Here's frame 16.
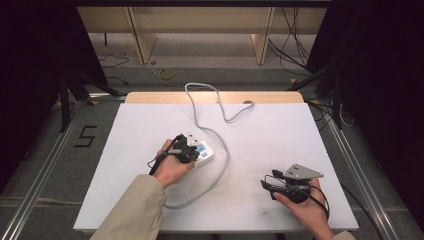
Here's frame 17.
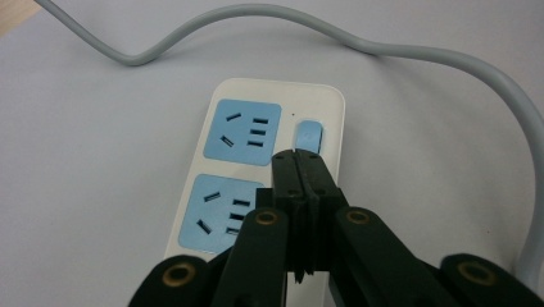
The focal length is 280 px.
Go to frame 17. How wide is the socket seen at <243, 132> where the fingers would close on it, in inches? 1.3
